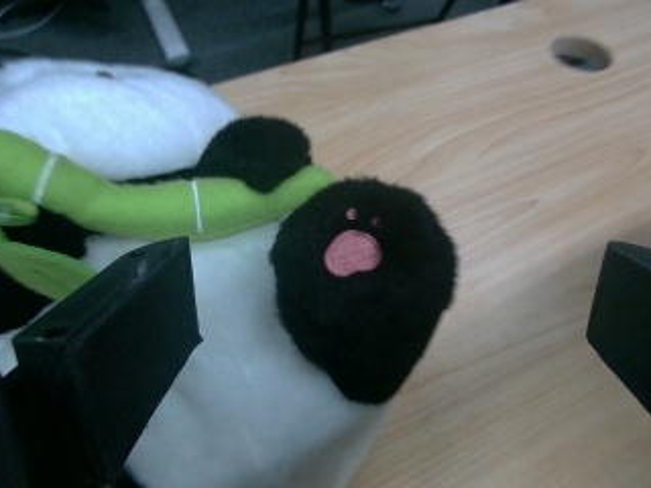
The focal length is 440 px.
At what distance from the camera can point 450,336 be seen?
21.7 cm

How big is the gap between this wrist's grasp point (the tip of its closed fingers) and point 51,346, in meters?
0.07

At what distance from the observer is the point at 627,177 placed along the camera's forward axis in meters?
0.27

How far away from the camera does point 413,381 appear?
0.21 metres

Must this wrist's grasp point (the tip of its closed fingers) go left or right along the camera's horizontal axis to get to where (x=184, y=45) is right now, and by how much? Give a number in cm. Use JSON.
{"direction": "left", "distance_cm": 43.8}

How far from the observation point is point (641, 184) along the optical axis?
0.27m

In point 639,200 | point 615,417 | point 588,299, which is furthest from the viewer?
point 639,200

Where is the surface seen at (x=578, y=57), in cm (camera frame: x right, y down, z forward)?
(21.5, -15.8, 35.8)

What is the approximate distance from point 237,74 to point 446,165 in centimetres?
116.6

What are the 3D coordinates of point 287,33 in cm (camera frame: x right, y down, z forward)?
(-11.8, -67.5, 141.4)

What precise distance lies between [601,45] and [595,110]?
3.48 inches

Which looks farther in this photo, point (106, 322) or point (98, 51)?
point (98, 51)

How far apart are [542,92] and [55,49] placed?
1.52 metres

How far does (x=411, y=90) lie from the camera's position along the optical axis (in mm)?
321

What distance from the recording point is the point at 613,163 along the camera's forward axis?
10.98 inches

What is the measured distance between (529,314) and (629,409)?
6.0 cm

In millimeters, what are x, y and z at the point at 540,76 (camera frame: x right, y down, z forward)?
(166, -130, 330)

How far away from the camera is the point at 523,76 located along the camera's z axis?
33.0cm

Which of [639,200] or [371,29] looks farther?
[371,29]

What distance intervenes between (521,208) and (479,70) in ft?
0.45

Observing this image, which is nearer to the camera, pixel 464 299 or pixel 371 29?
pixel 464 299

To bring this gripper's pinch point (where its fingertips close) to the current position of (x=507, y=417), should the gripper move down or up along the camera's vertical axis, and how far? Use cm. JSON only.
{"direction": "down", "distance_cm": 7.3}

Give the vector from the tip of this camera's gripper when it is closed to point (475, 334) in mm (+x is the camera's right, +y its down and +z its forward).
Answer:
(58, 39, 106)

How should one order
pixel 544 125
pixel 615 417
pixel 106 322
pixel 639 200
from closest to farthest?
pixel 106 322 < pixel 615 417 < pixel 639 200 < pixel 544 125

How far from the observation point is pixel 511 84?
12.75 inches

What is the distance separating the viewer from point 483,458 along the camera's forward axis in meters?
0.19

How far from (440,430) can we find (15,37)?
1748mm
